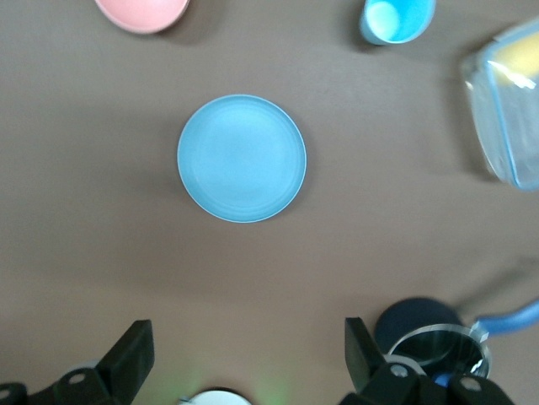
How wide must the gripper open to fit around the light blue plate at (242, 156)? Roughly is fine. Answer: 20 centimetres
In this picture, how far from the camera is the light blue plate at (242, 156)? Roughly is fine. Answer: 52 centimetres
From the camera, how far is the pink plate at (136, 16)? Roughly is fine. Answer: 45 centimetres
